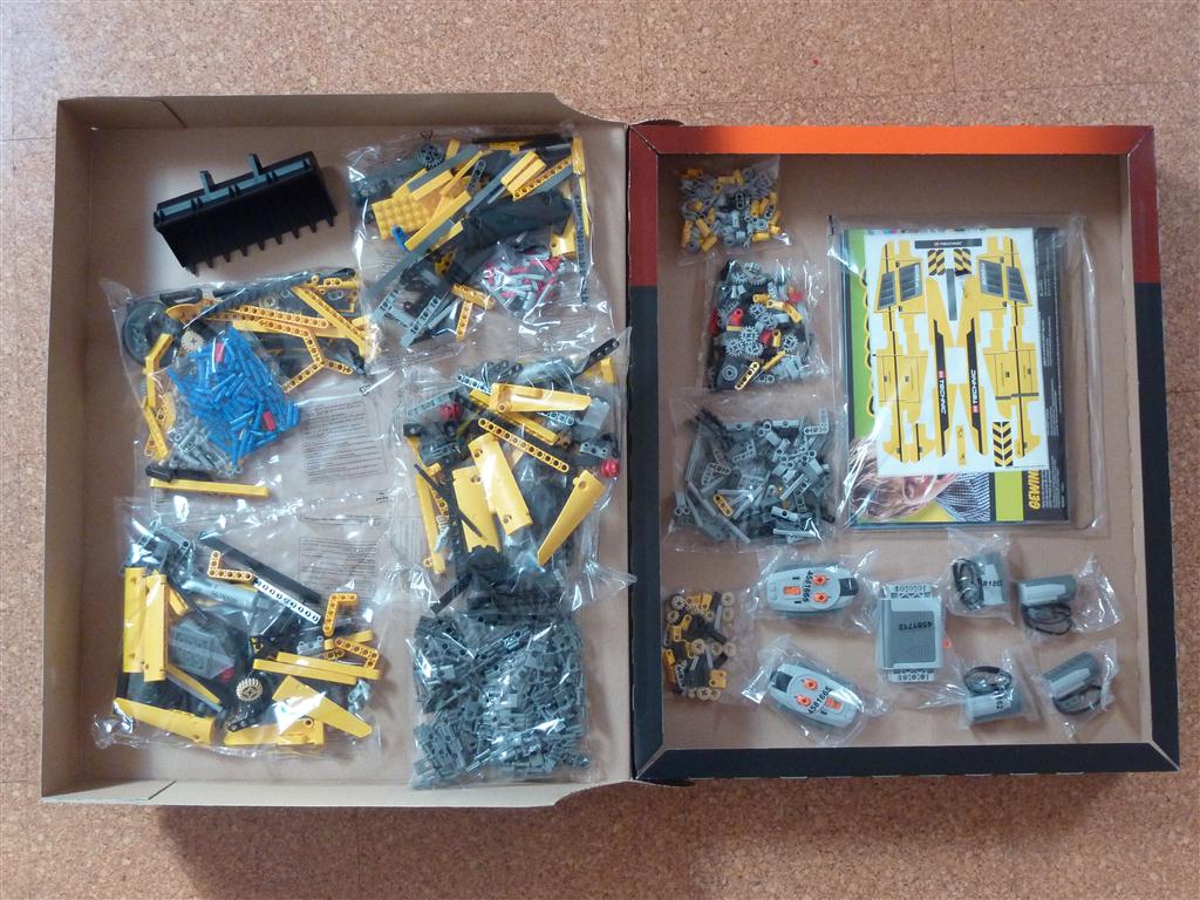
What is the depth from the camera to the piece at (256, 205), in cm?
121.2
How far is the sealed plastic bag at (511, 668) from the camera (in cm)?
118.6
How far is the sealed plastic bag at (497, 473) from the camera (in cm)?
119.5
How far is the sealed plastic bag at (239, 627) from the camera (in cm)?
119.1
